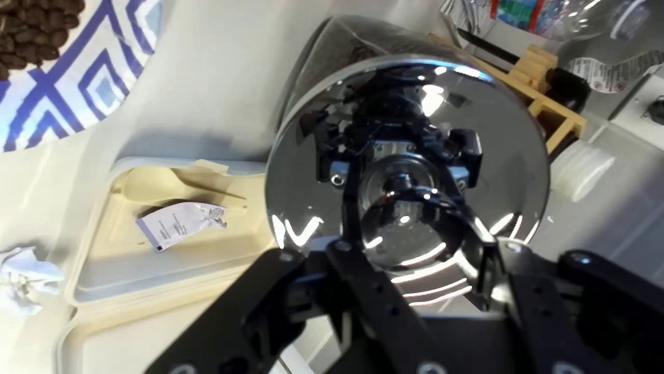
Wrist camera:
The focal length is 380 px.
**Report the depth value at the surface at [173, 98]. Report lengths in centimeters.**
27

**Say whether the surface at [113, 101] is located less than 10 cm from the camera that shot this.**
No.

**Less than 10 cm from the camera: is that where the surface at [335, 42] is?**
No.

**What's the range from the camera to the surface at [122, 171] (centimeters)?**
26

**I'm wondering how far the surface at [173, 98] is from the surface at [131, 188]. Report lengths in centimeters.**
8

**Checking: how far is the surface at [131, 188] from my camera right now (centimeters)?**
28

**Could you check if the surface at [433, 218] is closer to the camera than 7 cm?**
No.

